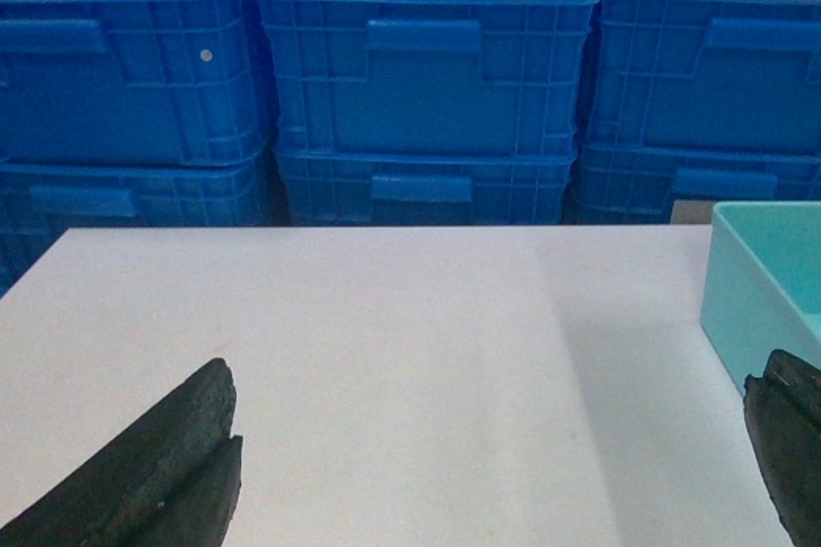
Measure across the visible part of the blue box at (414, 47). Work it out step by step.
Real size ≈ 28.6 cm
Edge pixels: (273, 47), (582, 47)
Size in the image = 582 − 273 = 309 px
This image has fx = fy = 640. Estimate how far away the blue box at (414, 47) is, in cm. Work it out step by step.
Distance = focal length × real size ÷ size in the image = 640 × 28.6 ÷ 309 = 59.2 cm
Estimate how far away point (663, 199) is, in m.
0.692
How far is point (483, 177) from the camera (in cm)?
64.7
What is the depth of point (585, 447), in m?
0.390
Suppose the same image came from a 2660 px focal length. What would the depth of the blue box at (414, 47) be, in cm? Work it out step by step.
Distance = focal length × real size ÷ size in the image = 2660 × 28.6 ÷ 309 = 246.2 cm
